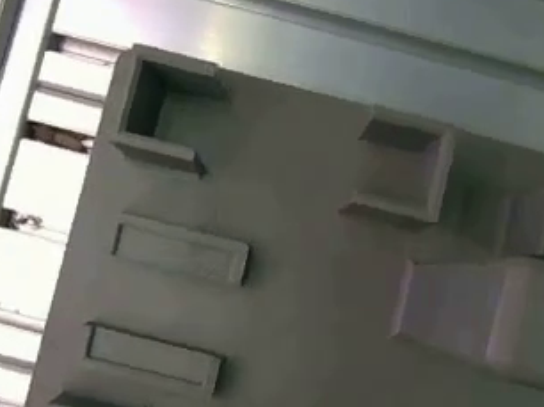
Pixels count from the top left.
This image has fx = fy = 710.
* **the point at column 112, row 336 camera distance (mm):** 284
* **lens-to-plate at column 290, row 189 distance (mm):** 300
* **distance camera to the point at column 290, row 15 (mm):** 316
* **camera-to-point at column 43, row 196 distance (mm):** 305
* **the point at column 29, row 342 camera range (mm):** 299
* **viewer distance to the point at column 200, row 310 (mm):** 294
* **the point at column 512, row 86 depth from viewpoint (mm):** 314
